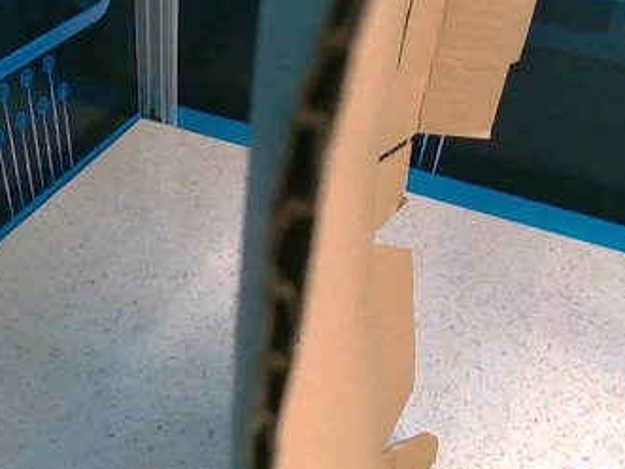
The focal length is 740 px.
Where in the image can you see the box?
(335,180)

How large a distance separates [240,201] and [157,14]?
10.21 inches

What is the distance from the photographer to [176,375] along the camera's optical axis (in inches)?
23.21

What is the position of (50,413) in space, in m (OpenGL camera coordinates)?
(-0.202, -0.137, -0.544)

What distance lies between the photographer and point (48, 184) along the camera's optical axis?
30.85 inches

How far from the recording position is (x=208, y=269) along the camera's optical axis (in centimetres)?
69.9

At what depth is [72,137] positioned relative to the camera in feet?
2.647

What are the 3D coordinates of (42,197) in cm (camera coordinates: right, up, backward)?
(-29.0, 4.0, -76.4)

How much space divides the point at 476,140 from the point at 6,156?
50.8cm

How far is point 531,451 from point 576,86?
39.2 centimetres

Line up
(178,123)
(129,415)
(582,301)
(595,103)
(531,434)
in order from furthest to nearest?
(178,123)
(595,103)
(582,301)
(531,434)
(129,415)

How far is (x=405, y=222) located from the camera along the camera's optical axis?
79.4cm

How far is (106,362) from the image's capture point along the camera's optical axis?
591mm

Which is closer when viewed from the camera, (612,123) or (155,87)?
(612,123)

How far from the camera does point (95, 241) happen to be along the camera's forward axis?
2.328 feet

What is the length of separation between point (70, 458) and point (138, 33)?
54.6cm

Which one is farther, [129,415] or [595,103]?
[595,103]

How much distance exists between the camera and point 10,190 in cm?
72.4
